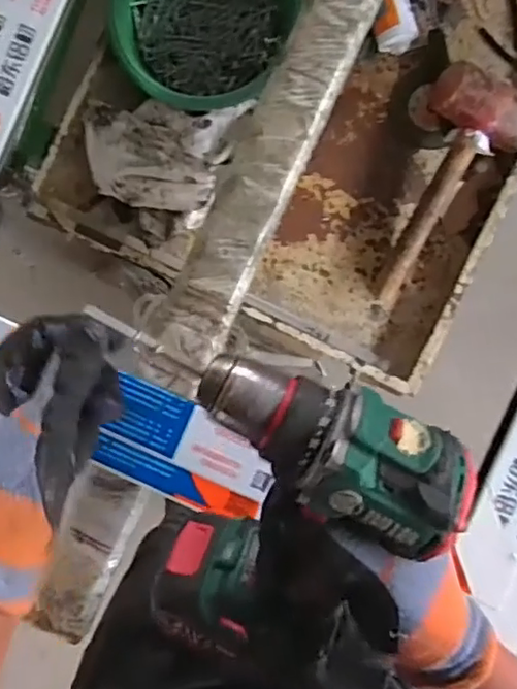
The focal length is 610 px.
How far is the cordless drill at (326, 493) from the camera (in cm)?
35.0
